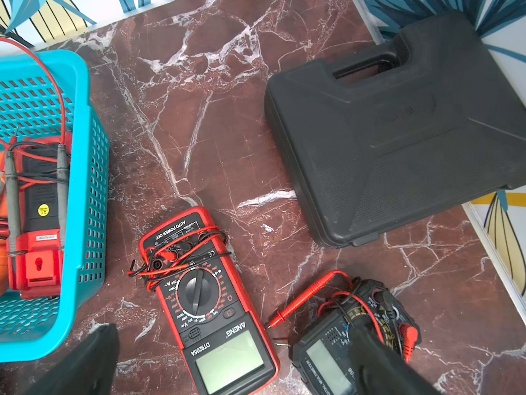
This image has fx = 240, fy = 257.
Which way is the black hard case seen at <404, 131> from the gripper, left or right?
right
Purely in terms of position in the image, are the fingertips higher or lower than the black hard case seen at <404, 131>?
In the image, the fingertips appear lower than the black hard case seen at <404, 131>.
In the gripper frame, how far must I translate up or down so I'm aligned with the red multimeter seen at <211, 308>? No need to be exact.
The up/down move of the end effector in its own frame that lines it up with the red multimeter seen at <211, 308> is 12 cm down.
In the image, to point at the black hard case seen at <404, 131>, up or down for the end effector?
It has to go up to point at the black hard case seen at <404, 131>.
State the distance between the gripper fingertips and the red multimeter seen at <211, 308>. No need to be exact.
It measures 17 cm.
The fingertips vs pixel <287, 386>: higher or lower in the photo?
The fingertips are higher in the photo.
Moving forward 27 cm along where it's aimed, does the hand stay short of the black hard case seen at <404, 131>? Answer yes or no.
No
